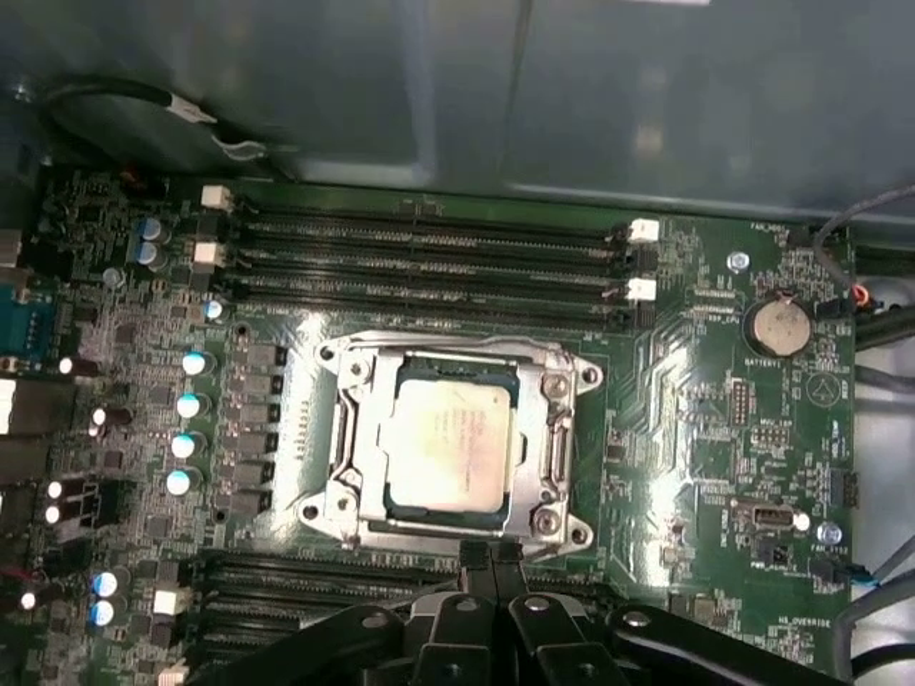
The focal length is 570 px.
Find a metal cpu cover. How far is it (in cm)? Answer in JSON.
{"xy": [455, 425], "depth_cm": 19.3}
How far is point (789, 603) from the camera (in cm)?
19.5
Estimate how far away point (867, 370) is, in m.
0.214
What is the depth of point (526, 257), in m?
0.205
